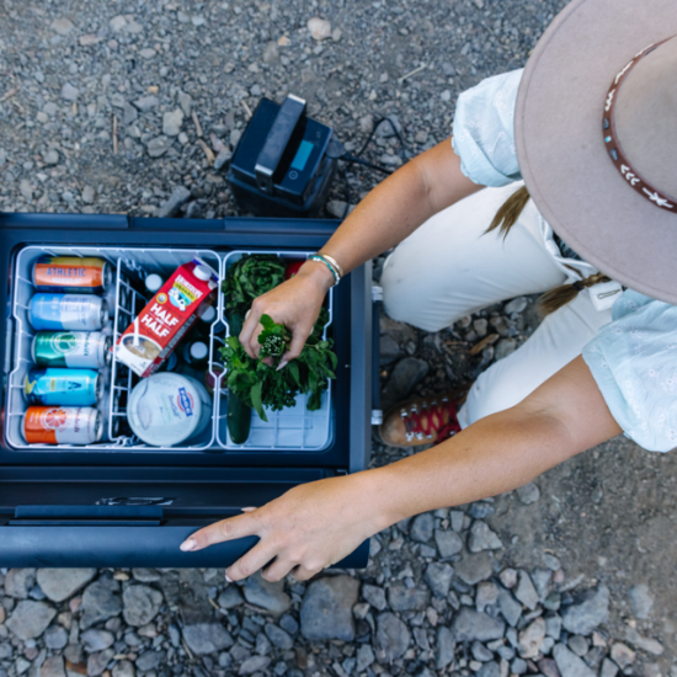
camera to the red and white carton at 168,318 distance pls 3.2ft, roughly.
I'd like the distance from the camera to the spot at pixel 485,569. The depth is 4.5ft.
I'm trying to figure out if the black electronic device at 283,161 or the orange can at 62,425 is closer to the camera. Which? Going with the orange can.
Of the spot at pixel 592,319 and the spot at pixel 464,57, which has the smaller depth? Should be the spot at pixel 592,319.
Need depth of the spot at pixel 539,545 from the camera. The depth is 4.6ft.
